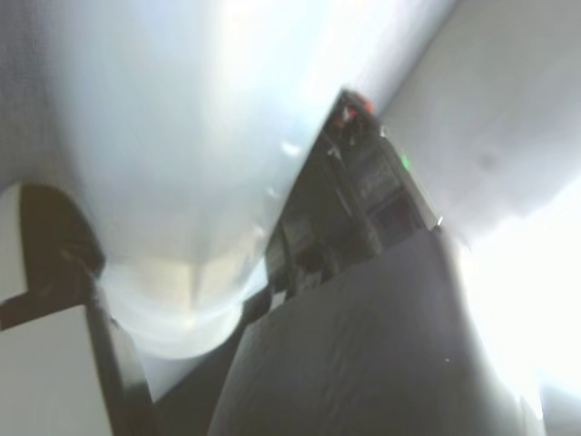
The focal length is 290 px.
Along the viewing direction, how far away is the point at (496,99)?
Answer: 37.4 cm
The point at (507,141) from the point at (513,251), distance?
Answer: 17.5 cm
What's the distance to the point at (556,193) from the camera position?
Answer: 40.1 cm
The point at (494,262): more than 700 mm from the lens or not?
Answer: No
